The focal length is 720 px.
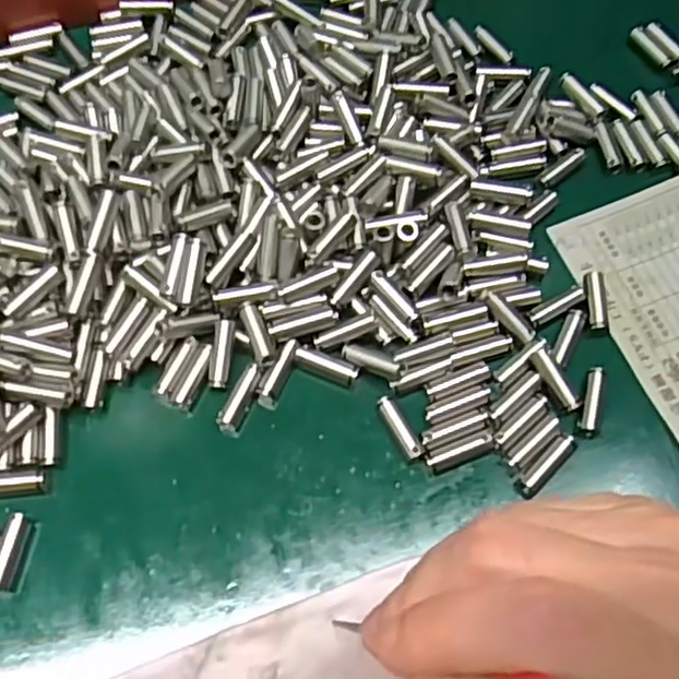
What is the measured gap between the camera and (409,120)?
301mm

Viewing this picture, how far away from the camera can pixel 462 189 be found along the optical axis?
29.1cm

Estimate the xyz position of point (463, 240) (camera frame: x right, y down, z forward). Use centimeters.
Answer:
(4.8, -3.8, 27.8)

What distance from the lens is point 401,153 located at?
29.1cm

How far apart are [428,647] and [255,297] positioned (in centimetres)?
16.0

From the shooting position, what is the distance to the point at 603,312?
271 millimetres

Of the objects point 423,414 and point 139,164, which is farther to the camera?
point 139,164

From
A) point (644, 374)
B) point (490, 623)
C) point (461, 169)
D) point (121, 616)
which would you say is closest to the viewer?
point (490, 623)

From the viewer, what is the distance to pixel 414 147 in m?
0.289

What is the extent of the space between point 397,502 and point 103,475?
0.346 feet

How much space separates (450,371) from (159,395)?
0.106 meters

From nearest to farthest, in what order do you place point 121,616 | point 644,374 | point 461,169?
1. point 121,616
2. point 644,374
3. point 461,169

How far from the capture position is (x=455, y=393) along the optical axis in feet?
0.854

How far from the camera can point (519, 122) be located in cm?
30.0

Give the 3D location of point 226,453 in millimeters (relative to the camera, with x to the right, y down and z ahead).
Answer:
(-40, 41, 258)

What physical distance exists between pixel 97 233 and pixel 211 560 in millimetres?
127

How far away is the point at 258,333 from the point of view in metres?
0.262

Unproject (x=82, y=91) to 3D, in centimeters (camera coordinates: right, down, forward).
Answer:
(-11.6, -11.2, 32.4)

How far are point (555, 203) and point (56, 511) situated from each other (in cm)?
22.3

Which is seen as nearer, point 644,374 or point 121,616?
point 121,616

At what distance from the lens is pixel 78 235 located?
0.897 ft

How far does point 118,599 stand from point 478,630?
0.489ft

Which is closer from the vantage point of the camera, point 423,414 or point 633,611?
point 633,611
